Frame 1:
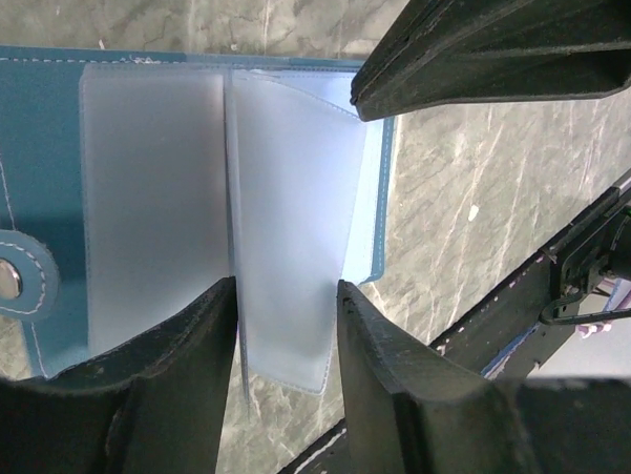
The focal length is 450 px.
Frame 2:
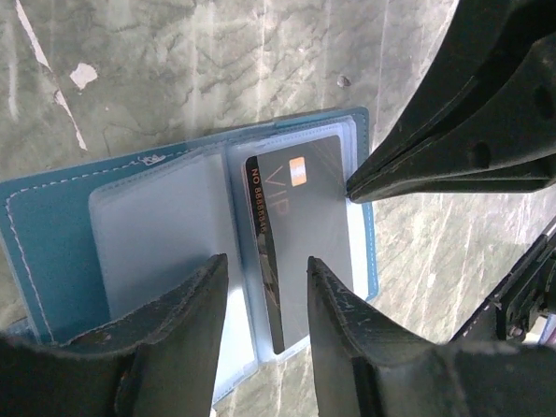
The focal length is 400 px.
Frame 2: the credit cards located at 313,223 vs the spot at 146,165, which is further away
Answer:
credit cards located at 313,223
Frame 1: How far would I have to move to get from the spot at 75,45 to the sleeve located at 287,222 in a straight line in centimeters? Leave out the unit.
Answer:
8.0
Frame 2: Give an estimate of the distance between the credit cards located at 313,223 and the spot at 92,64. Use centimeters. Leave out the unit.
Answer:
10.4
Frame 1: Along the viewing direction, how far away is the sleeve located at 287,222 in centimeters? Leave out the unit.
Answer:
13.8
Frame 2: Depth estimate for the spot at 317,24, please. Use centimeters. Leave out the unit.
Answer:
17.2
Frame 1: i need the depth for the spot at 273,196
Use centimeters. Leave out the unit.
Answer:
13.6
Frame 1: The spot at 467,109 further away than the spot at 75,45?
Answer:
yes
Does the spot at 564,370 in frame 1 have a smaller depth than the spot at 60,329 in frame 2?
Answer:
no
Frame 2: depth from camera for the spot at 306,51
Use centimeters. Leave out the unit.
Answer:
17.1
